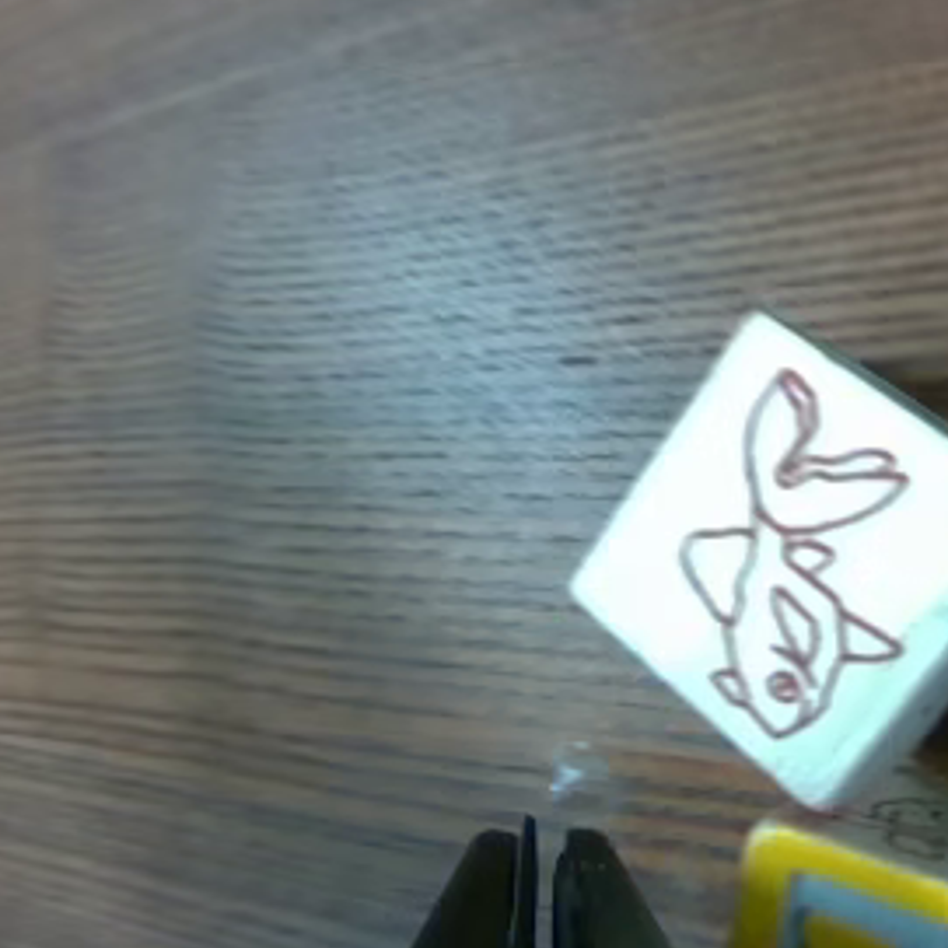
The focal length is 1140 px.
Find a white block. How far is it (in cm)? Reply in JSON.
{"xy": [813, 571], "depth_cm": 9.0}
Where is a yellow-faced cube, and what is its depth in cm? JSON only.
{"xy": [946, 935], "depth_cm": 8.3}
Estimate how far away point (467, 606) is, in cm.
14.3
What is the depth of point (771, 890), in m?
0.090
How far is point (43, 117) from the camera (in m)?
0.194
